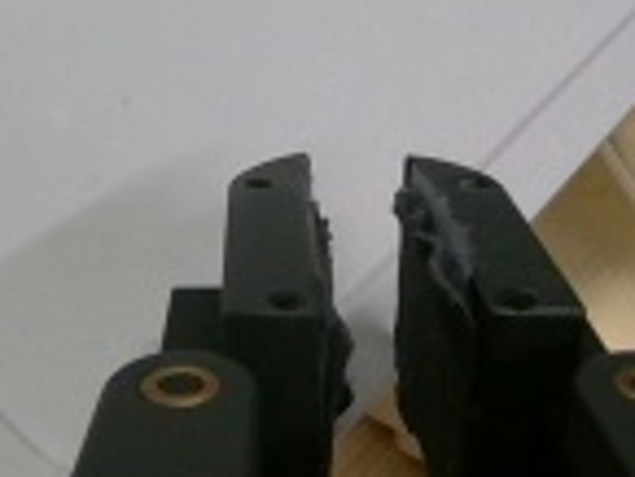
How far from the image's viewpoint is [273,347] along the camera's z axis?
0.253 ft

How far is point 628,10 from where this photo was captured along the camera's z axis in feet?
0.51

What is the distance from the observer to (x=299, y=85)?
0.13m

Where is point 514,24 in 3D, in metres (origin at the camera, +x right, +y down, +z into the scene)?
(0.030, -0.033, 0.147)

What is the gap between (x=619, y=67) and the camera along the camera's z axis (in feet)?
0.48

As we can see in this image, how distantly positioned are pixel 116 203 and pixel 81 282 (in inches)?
0.45

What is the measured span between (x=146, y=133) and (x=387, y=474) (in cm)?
19.2

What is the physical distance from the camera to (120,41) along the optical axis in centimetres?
12.5

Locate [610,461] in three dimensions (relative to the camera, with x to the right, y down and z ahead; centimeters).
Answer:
(2.0, 1.6, 6.8)

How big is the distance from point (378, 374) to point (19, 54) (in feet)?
0.20

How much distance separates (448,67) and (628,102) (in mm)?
27

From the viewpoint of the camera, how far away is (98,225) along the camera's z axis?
0.11m

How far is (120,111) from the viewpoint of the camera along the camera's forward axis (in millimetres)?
120

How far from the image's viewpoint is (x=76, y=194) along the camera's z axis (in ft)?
0.37

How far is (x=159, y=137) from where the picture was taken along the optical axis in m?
0.12

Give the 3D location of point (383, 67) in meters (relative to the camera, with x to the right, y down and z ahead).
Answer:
(0.009, -0.024, 0.135)
